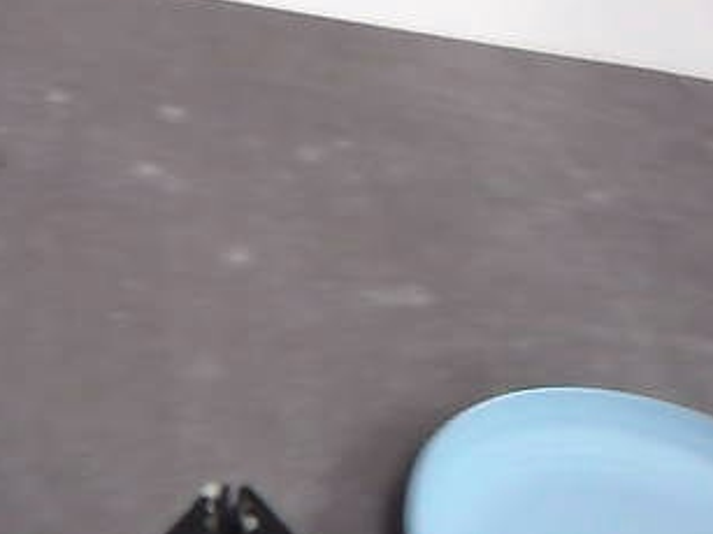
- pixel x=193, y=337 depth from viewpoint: 43.3 cm
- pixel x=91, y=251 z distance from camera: 46.3 cm
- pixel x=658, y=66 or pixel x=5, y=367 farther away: pixel x=658, y=66
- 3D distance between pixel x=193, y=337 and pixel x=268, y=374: 3.5 cm
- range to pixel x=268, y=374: 42.8 cm
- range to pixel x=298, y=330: 45.9 cm
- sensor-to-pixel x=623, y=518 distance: 40.8 cm
